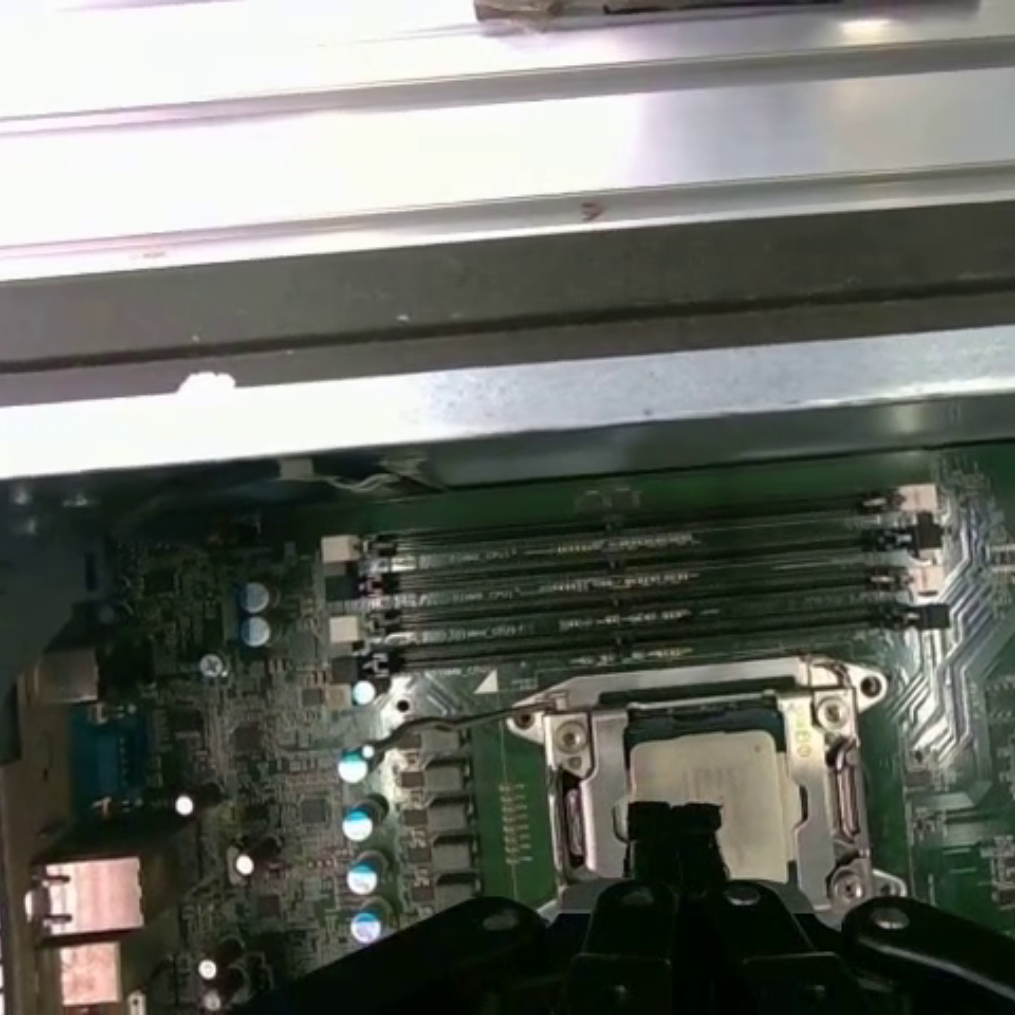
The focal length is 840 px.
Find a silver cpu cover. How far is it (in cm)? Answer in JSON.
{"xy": [755, 739], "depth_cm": 21.8}
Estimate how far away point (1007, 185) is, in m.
0.258
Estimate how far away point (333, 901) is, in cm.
22.3
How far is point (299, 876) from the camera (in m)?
0.223
